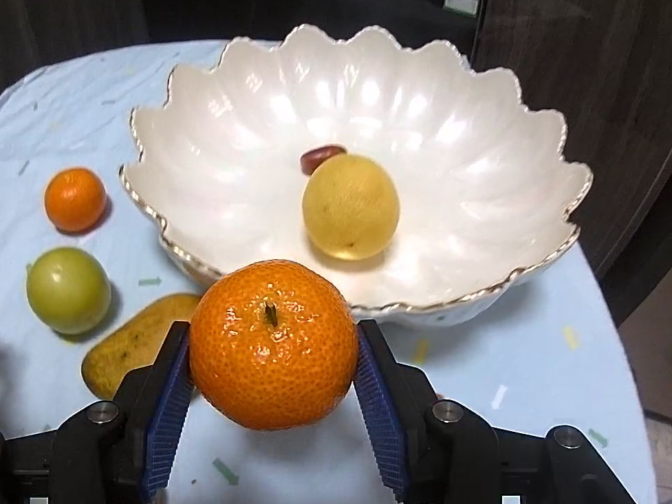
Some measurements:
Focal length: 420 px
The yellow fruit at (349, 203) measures 5.1 cm across.
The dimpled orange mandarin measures 4.2 cm across.
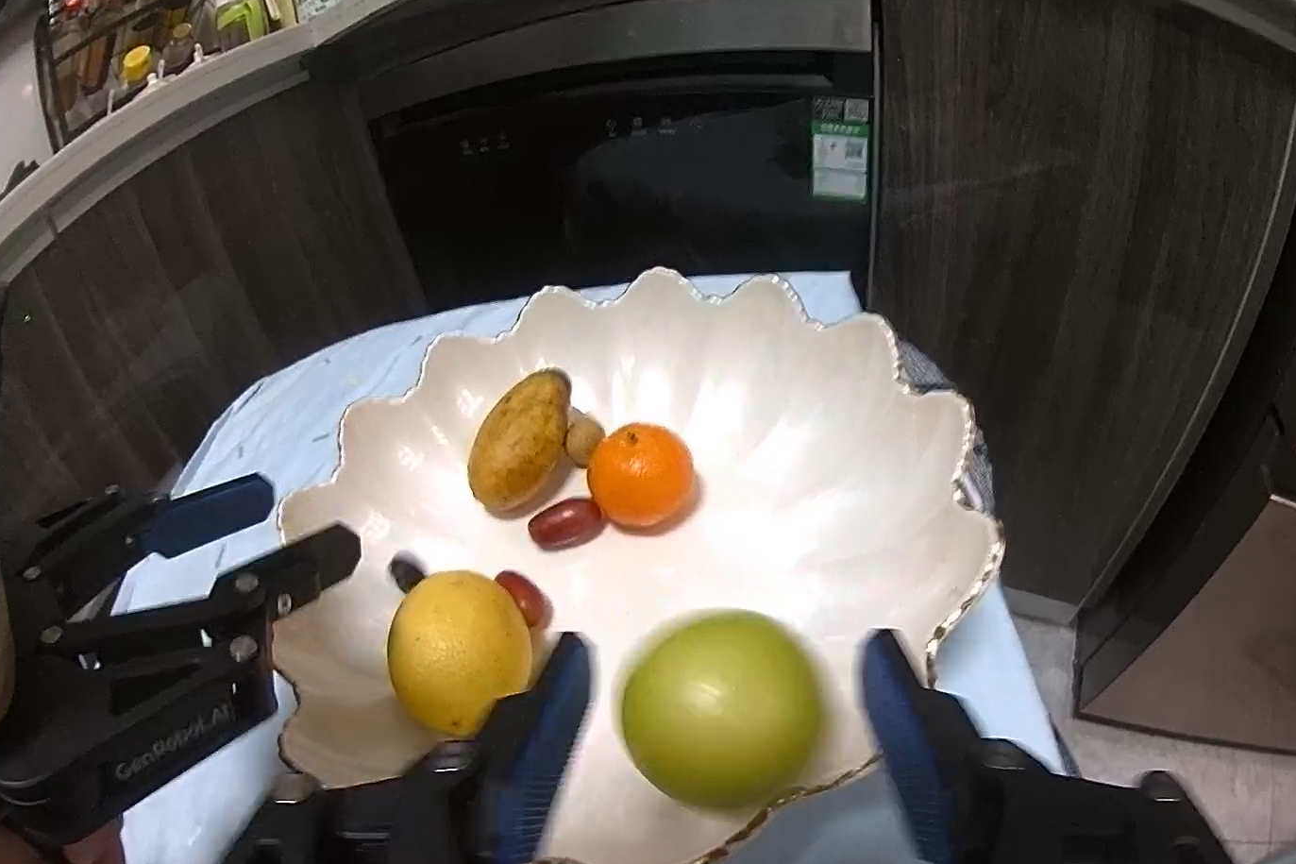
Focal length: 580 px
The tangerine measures 4.5 cm across.
